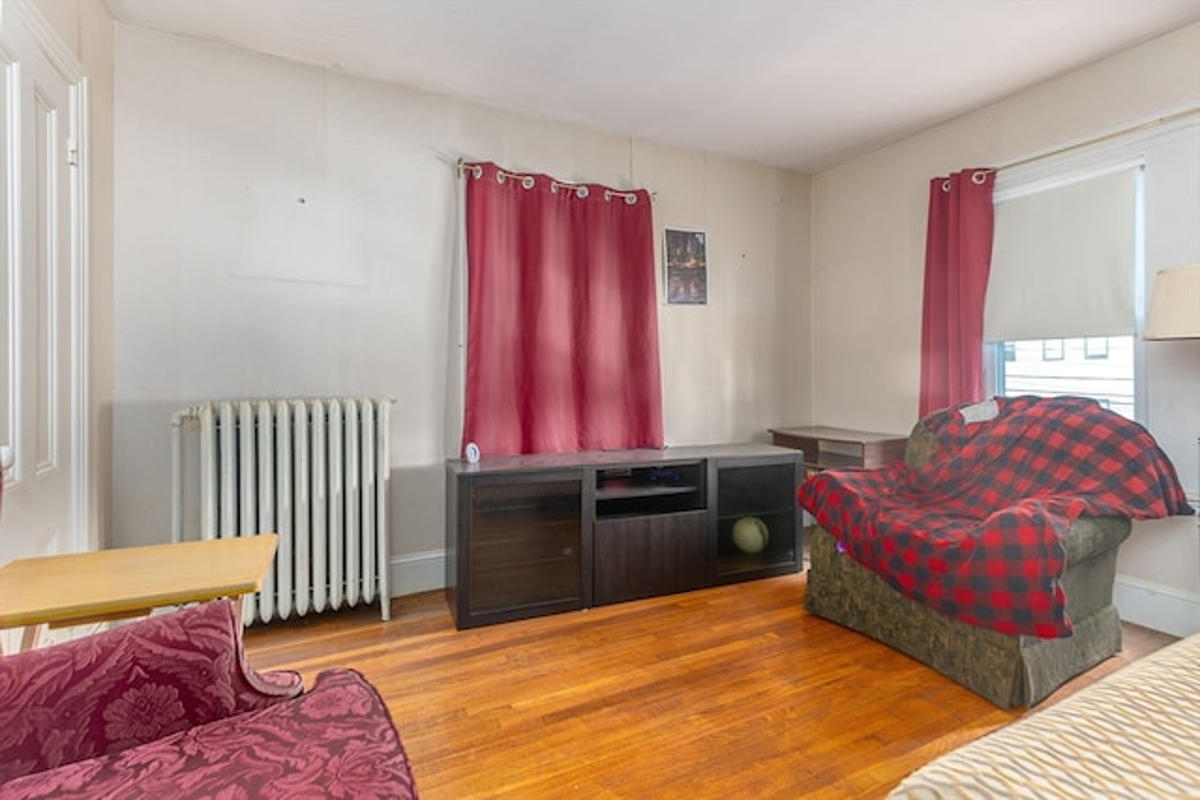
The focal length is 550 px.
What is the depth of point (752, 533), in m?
3.074
